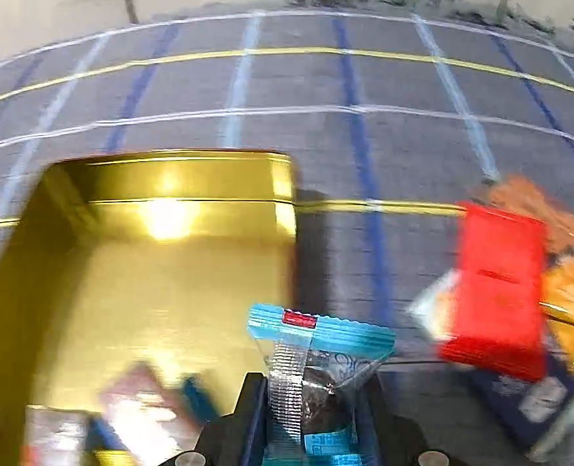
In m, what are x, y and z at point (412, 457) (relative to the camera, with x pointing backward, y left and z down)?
(-0.073, -0.026, 0.047)

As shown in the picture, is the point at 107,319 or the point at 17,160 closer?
the point at 107,319

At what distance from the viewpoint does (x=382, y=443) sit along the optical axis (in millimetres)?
78

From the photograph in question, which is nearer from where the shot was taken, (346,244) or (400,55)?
(346,244)

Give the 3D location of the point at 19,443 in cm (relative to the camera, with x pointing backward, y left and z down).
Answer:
(-17.8, 16.5, 11.9)

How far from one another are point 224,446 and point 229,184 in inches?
7.42

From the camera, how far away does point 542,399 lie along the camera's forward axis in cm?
16.8

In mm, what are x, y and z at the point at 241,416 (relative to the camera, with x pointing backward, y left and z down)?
(-89, 12, 44)

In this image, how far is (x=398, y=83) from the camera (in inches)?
14.08

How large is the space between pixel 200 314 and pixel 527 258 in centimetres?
19.5

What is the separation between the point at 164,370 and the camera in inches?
8.13

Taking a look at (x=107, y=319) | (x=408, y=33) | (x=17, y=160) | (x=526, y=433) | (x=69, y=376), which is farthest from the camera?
(x=408, y=33)

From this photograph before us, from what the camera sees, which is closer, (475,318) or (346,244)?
(475,318)

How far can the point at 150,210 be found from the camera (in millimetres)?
271

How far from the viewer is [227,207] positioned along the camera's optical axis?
261mm

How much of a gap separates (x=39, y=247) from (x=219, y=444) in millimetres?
221

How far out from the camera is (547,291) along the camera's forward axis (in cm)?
20.5

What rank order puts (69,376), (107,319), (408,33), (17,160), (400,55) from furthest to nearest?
1. (408,33)
2. (400,55)
3. (17,160)
4. (107,319)
5. (69,376)

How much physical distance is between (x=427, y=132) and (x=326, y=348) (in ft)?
0.86

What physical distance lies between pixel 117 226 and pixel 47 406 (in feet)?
0.43

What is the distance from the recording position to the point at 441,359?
0.20 m

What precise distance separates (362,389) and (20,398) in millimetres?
216

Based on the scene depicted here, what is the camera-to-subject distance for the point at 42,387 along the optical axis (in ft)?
0.66
